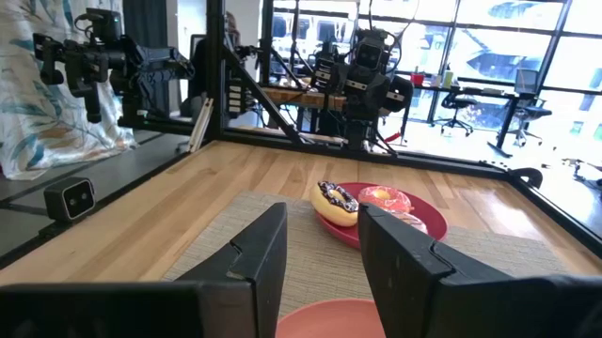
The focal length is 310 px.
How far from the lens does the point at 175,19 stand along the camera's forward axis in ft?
11.634

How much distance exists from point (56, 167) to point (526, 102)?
4.764 metres

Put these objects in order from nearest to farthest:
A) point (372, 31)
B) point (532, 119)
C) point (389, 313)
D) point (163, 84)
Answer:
point (389, 313), point (372, 31), point (163, 84), point (532, 119)

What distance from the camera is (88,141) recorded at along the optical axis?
2.635 meters

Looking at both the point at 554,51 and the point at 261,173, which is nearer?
the point at 261,173

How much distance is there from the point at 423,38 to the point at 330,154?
3516 millimetres

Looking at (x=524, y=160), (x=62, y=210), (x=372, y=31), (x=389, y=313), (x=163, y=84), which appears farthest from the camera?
(x=524, y=160)

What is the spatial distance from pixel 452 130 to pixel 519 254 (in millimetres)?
3676

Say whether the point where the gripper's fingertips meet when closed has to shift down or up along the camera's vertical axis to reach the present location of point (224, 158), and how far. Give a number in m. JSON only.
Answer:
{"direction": "up", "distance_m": 0.043}

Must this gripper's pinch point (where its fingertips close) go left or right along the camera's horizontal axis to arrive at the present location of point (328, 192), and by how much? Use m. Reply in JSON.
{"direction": "right", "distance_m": 0.034}

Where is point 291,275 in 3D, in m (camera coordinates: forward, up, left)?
(0.346, -0.121, 0.010)

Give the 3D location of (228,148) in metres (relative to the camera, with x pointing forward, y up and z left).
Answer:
(0.742, 0.049, 0.174)

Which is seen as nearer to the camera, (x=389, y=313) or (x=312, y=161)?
(x=389, y=313)

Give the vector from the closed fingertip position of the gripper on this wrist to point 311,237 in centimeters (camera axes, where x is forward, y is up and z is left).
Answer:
(31.5, -7.6, -0.6)

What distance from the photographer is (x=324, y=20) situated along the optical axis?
11.685 ft

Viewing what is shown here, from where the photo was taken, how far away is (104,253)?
0.353 metres

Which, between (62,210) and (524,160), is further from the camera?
(524,160)

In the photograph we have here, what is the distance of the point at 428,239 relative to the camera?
7.6 centimetres

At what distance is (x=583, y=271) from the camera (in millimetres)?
403

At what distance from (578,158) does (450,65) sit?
1.816 metres

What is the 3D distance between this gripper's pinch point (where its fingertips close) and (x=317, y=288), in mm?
249

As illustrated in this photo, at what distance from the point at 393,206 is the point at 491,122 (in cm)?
387.7

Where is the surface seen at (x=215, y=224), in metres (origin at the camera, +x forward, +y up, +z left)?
(0.429, -0.078, 0.118)

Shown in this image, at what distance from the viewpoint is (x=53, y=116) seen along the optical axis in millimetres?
2379

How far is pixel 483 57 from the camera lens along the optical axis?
3.543 meters

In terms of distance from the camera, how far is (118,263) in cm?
34.0

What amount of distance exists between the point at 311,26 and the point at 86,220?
3.683 metres
